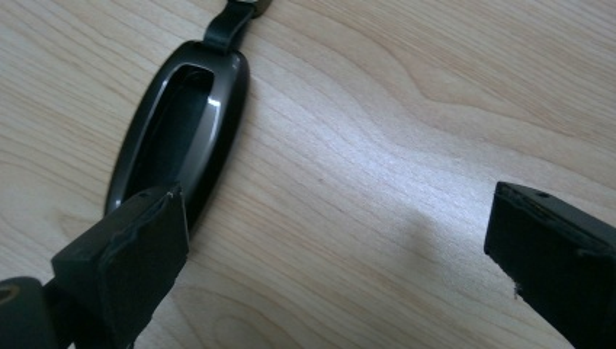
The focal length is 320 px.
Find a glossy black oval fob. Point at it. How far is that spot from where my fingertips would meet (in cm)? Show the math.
Where the fingertips would meet: pixel (332, 192), depth ≈ 11.2 cm
Glossy black oval fob: pixel (182, 130), depth ≈ 12.1 cm
Forward = object depth - fingertip depth = 12.1 - 11.2 = 0.9 cm
Right of the fingertips ≈ -5.7 cm
Down from the fingertips ≈ -2.3 cm
Total distance = sqrt(forward^2 + right^2 + down^2) = sqrt(0.9^2 + (-5.7)^2 + (-2.3)^2) = 6.2 cm
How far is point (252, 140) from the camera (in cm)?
13.3
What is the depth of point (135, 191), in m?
0.116
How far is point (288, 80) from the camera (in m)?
0.138
